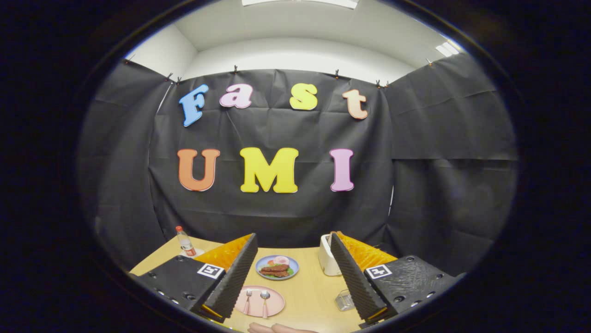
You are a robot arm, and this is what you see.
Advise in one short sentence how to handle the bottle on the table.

Grip it gently around its body and keep it upright.

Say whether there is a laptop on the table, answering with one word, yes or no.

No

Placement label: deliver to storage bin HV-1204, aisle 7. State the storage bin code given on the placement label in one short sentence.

The storage bin code is HV-1204.

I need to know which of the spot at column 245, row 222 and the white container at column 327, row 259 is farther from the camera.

spot at column 245, row 222

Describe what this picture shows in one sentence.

A fisheye view shows two gripper fingers over a wooden table with plates, a bottle and other items, in front of black cloth hung with colourful letters.

